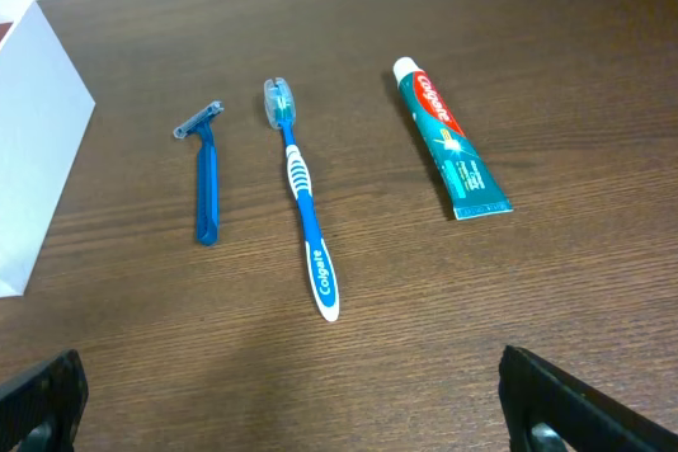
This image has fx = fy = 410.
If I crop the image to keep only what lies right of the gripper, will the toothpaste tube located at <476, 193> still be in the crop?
yes
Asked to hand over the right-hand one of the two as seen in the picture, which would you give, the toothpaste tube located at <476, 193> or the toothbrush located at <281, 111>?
the toothpaste tube
